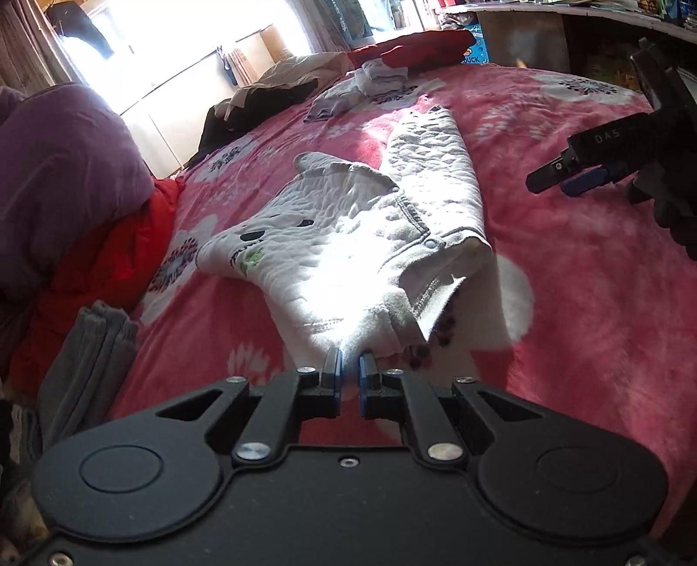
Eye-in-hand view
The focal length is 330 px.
**Question:** Can you estimate how far the spot at (445, 534) is from the spot at (603, 323) (cm)?
**Answer:** 23.4 centimeters

**Question:** What distance is the spot at (470, 349) from the camera at (cm)?
**Answer:** 22.5 centimeters

**Question:** Compare the spot at (205, 155) with the spot at (562, 395): which one is closer to the camera?
**Answer:** the spot at (562, 395)

**Question:** Camera-to-spot at (445, 534) range (cm)?
**Answer:** 4.0 centimeters

